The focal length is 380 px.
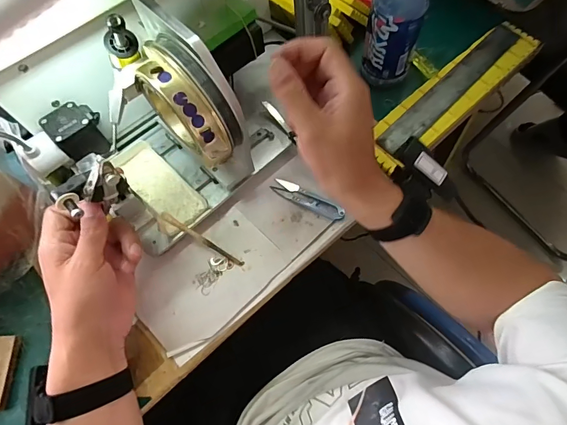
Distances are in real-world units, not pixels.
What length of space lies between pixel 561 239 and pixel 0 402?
124.2cm

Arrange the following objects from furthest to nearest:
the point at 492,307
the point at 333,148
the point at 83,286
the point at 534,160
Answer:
the point at 534,160 → the point at 492,307 → the point at 83,286 → the point at 333,148

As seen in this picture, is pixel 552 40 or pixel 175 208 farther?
pixel 552 40

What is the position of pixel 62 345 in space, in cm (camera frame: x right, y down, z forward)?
(-19.2, 11.7, 35.5)

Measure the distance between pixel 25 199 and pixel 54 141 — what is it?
6.9 cm

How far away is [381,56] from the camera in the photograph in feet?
1.655

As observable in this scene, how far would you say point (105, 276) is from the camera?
1.233ft

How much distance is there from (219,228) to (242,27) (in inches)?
9.36

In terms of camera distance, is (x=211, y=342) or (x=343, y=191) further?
(x=211, y=342)

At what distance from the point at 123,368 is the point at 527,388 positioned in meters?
0.358

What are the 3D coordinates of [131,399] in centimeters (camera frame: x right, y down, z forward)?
(-14.7, 18.3, 38.9)

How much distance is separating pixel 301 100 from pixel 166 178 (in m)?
0.240

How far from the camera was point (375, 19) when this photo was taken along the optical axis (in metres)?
0.472

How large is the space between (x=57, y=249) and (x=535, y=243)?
47.55 inches

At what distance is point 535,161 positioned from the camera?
108.6cm

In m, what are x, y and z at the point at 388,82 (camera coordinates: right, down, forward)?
(0.153, -0.189, 0.541)

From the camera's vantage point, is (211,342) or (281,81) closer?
(281,81)

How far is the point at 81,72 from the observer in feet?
1.426

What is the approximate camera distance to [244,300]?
1.440ft

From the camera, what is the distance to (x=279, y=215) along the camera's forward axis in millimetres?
479

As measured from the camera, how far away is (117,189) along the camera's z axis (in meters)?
0.384

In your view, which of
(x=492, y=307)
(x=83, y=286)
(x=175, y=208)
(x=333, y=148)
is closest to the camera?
(x=333, y=148)

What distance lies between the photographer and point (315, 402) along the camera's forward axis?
1.403ft
